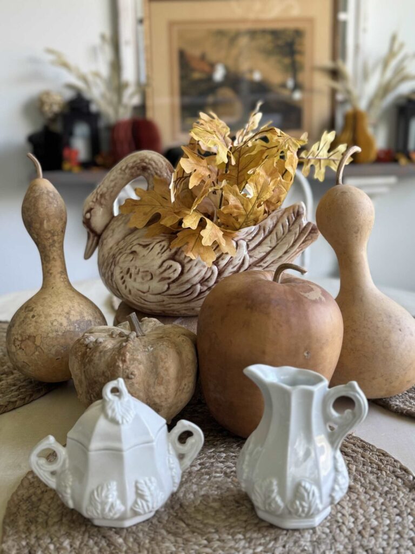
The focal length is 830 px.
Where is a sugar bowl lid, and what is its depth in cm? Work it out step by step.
Position in the image: (116, 421)
Endpoints: (69, 430), (160, 416)
Span in pixels = √((160 − 69)² + (430 − 416)²) = 92 px
True span ≈ 8.4 cm
Depth = focal length × true span ÷ span in pixels = 830 × 8.4 ÷ 92 = 75.8 cm
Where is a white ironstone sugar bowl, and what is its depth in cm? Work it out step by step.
Position in the image: (117, 460)
Endpoints: (44, 481), (202, 435)
Span in pixels = √((202 − 44)² + (481 − 435)²) = 165 px
True span ≈ 15.0 cm
Depth = focal length × true span ÷ span in pixels = 830 × 15.0 ÷ 165 = 75.5 cm
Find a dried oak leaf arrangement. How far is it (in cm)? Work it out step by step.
Position in the image: (226, 184)
Endpoints: (130, 225), (334, 132)
Span in pixels = √((334 − 130)² + (225 − 132)²) = 224 px
True span ≈ 26.1 cm
Depth = focal length × true span ÷ span in pixels = 830 × 26.1 ÷ 224 = 96.7 cm
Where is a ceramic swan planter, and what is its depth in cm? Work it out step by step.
Position in the image: (167, 265)
Endpoints: (88, 238), (297, 255)
Span in pixels = √((297 − 88)² + (255 − 238)²) = 210 px
True span ≈ 25.5 cm
Depth = focal length × true span ÷ span in pixels = 830 × 25.5 ÷ 210 = 100.8 cm
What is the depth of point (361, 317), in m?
0.948
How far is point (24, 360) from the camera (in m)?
0.996
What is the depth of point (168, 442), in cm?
79.2
